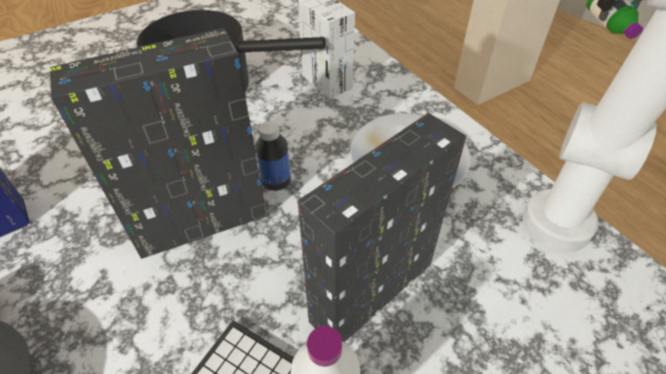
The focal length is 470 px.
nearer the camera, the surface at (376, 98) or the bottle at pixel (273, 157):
The bottle at pixel (273, 157)
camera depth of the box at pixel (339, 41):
33 inches
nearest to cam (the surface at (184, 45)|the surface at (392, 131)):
The surface at (184, 45)
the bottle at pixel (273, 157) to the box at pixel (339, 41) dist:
11 inches
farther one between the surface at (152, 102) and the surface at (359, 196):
The surface at (152, 102)
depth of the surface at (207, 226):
27 inches
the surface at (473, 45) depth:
85 inches
